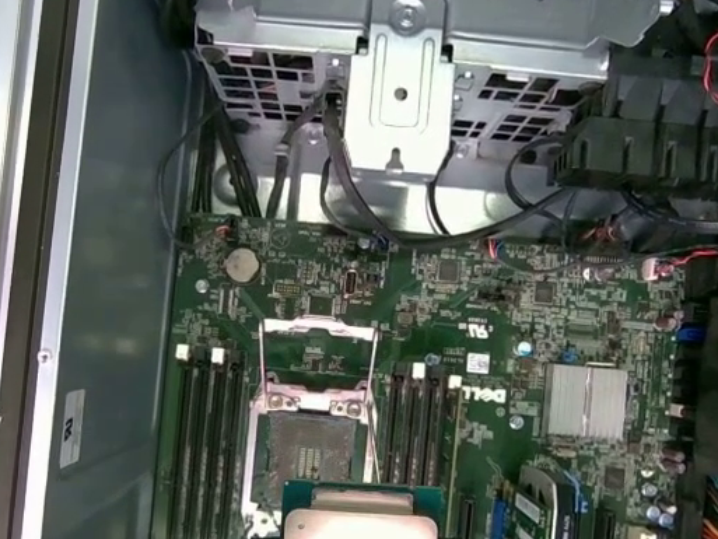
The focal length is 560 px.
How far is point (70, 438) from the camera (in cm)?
22.1
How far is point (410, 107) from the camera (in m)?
0.252
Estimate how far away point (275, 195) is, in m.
0.348
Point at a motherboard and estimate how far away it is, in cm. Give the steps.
Position in the image: (333, 357)
Edge pixels: (164, 403), (667, 437)
Span in the image = sqrt((667 - 164)^2 + (437 - 403)^2) = 504 px
Actual span ≈ 30.0 cm
Depth = focal length * actual span / span in the image = 560 * 30.0 / 504 = 33.3 cm
